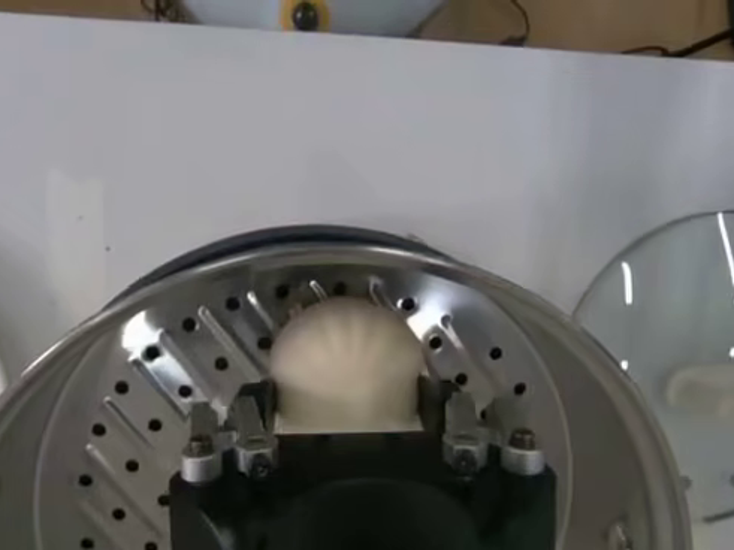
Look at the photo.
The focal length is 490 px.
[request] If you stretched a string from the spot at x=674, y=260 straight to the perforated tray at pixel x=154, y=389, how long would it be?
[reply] approximately 42.7 cm
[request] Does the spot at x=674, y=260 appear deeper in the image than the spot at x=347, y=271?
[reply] yep
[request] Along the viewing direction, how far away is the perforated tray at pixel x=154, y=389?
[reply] approximately 23.3 cm
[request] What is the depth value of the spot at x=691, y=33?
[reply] approximately 115.7 cm
